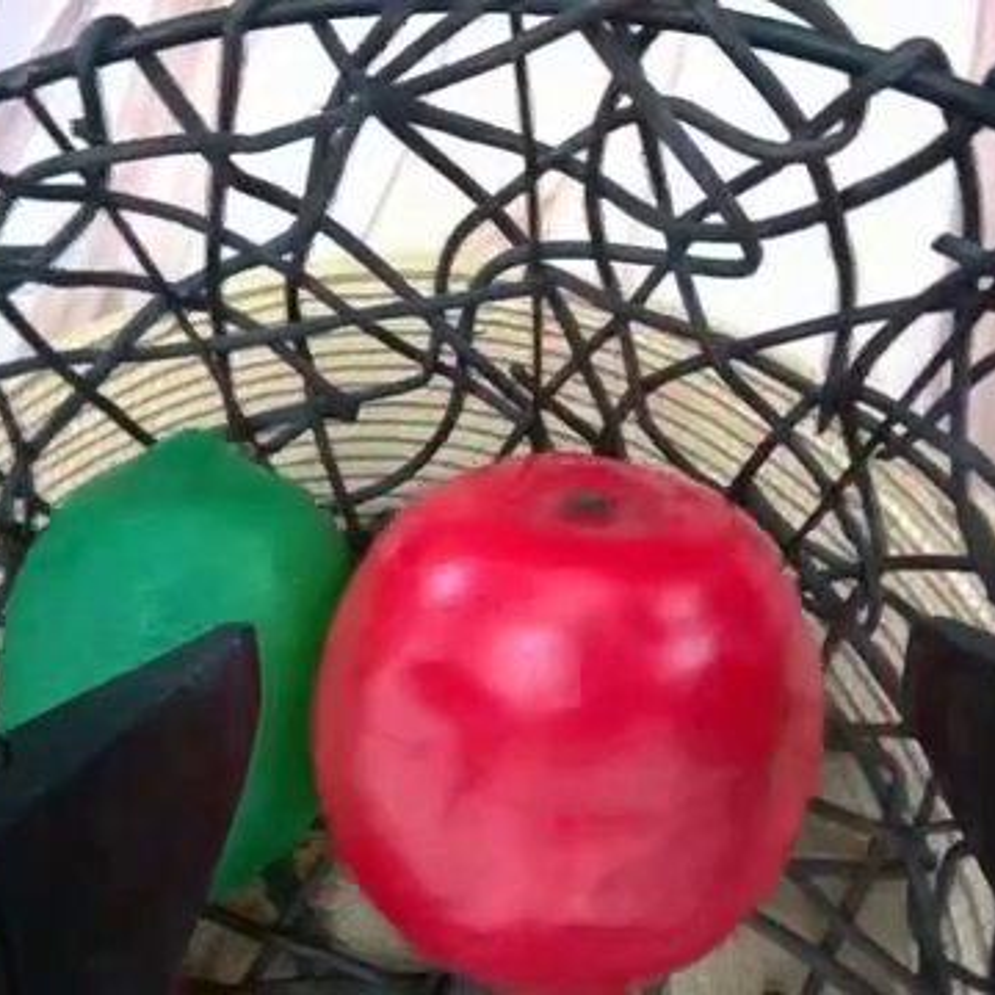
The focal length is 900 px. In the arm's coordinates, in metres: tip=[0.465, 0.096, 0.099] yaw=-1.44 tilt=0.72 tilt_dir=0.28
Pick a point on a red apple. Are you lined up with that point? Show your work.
Red apple: pixel (570, 725)
Going straight down, the gripper lands at: (587, 674)
Error right in the image ~ -0.003 m
Error up in the image ~ -0.007 m
Image right, in the arm's axes = (cos(yaw), sin(yaw)) = (cos(-1.44), sin(-1.44)) = (0.130, -0.991)
Image up, in the arm's axes = (-sin(yaw), cos(yaw)) = (0.991, 0.130)
Move = error right * image right + error up * image up = -0.003 * (0.130, -0.991) + (-0.007) * (0.991, 0.130) = (-0.007, 0.002) m
New position = tip + move = (0.465, 0.096) + (-0.007, 0.002) = (0.458, 0.098) m
Distance to move = sqrt((-0.007)**2 + 0.002**2) = 0.007 m
Lined up (within 0.02 m)? 0.007 < 0.02, so yes
